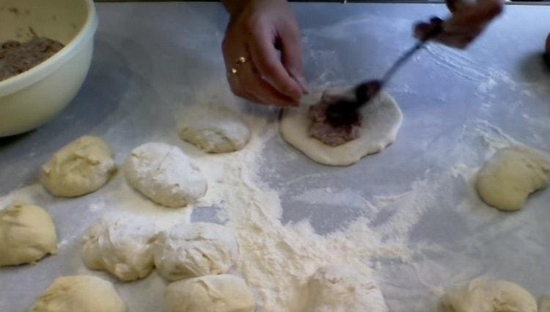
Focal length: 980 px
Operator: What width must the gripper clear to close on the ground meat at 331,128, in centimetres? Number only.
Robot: 5.8
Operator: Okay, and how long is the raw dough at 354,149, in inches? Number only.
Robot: 5.2
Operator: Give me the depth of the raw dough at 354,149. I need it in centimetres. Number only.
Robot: 109.0
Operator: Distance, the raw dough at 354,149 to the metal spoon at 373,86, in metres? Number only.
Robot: 0.079
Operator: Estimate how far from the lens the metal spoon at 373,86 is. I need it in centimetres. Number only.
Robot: 111.6
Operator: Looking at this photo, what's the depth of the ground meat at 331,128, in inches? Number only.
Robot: 43.2
